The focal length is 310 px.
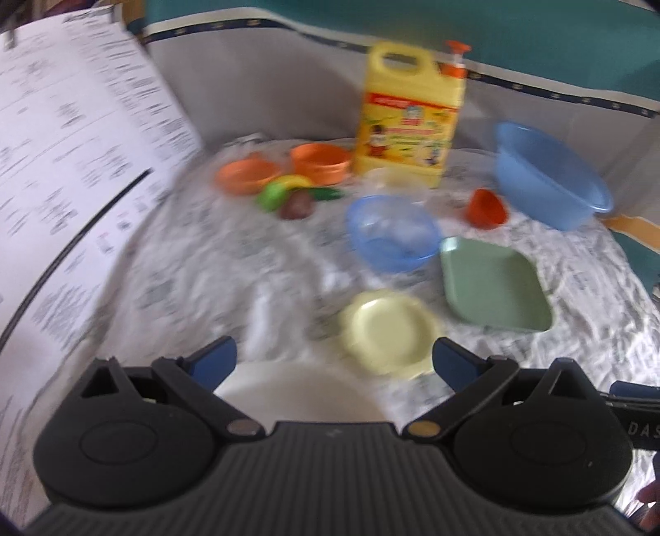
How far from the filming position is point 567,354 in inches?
10.14

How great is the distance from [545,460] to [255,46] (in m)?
0.662

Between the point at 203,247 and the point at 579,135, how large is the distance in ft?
2.550

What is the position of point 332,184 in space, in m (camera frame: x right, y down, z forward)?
(0.000, -0.122, 0.456)

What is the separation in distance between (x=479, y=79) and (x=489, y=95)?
41 mm

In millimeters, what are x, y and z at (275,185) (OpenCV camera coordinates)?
(-75, -104, 390)

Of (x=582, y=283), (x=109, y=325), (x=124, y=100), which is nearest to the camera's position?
(x=109, y=325)

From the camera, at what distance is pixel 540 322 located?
289mm

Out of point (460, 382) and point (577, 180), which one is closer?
point (460, 382)

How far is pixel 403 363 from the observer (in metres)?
0.245

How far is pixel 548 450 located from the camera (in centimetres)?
4.3

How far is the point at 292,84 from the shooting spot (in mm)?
520

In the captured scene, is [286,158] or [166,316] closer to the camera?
[166,316]

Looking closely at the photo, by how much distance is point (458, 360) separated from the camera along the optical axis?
11.0 centimetres

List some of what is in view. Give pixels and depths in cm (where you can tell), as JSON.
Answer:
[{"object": "large blue basin", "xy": [549, 173]}, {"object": "yellow detergent jug", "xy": [406, 120], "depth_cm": 40.9}, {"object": "pale yellow scalloped plate", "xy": [388, 330], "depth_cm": 27.2}, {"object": "green square plate", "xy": [493, 283], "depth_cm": 33.2}, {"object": "small red-orange bowl", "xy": [487, 208], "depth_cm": 41.9}, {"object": "white bowl", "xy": [297, 394], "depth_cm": 21.1}]

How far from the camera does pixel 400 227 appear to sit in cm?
38.8

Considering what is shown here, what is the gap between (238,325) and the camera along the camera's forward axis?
266 millimetres

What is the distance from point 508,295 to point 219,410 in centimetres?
34.7
